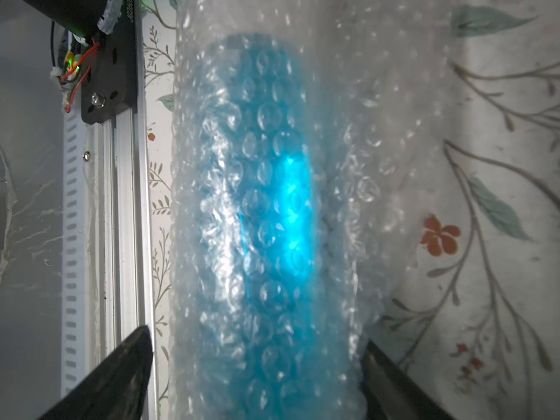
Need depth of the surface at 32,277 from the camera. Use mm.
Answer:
234 mm
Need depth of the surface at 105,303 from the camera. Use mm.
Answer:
187 mm
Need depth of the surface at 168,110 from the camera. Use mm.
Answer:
175 mm
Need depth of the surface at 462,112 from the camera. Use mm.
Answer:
111 mm
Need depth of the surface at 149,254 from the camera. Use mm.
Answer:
173 mm
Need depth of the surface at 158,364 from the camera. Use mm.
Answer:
162 mm
